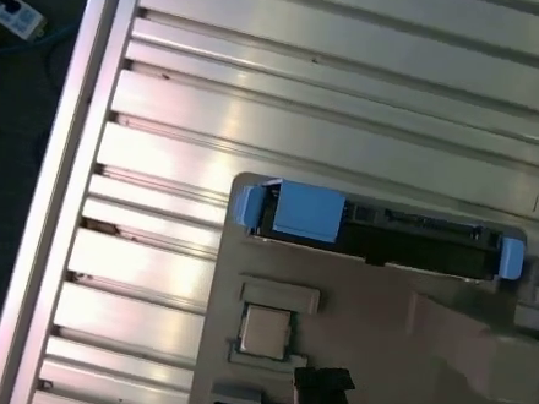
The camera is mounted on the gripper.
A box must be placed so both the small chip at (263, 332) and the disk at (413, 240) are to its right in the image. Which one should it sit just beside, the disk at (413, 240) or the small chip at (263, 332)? the small chip
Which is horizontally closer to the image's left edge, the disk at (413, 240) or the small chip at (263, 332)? the small chip
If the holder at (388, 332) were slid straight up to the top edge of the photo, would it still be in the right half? yes
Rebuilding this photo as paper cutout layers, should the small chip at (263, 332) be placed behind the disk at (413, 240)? yes
